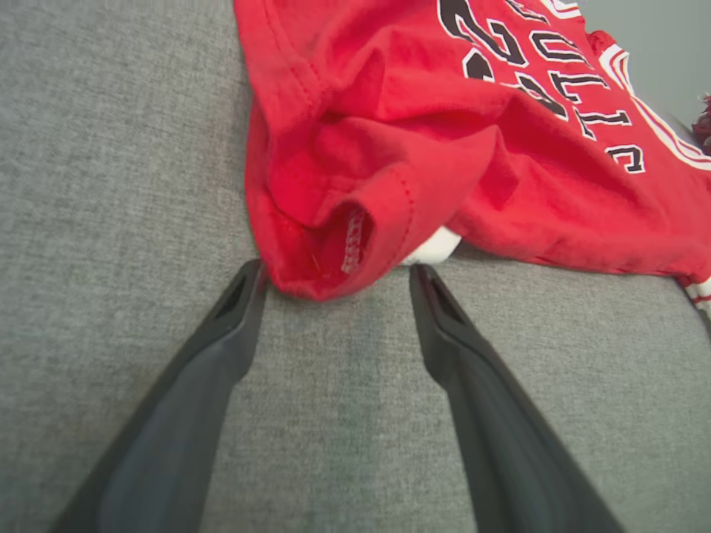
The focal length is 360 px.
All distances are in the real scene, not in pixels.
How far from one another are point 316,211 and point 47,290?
0.229ft

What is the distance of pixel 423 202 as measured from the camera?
8.6cm

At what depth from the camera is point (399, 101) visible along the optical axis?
13.1cm

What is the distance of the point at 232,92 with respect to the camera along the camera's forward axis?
11.3 centimetres

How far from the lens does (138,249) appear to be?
0.279ft

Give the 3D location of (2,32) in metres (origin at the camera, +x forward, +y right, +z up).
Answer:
(0.083, -0.096, 0.064)

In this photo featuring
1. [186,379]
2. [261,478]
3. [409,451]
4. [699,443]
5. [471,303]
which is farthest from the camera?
[699,443]

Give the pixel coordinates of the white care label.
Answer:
[435,247]

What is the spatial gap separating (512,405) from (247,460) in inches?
2.40

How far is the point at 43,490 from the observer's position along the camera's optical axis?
0.214 feet

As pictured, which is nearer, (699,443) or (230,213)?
(230,213)

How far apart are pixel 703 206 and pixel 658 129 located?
8.2 centimetres

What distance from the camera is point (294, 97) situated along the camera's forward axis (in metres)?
0.106

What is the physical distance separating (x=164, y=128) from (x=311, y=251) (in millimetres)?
55

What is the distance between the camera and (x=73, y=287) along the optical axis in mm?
76

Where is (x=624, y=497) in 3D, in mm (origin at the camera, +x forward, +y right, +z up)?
(151, 110, -94)

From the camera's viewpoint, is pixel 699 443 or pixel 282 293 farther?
pixel 699 443

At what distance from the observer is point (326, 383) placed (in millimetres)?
100
